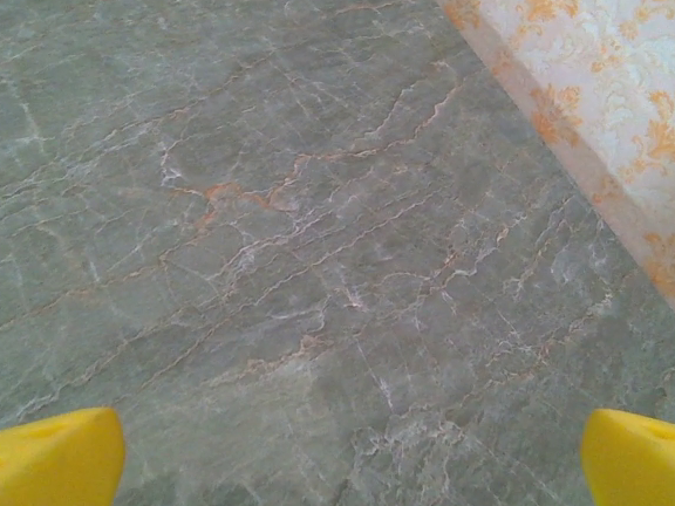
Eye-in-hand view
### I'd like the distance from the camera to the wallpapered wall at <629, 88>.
29.7 cm.

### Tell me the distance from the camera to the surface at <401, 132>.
26.1 cm.

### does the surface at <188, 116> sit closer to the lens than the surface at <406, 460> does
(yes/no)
No.

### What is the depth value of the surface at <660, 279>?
31.0 cm.

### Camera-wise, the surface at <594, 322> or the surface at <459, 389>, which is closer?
The surface at <459, 389>.

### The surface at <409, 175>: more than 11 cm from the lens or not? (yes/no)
Yes.

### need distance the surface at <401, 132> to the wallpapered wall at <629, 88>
16.7 cm.

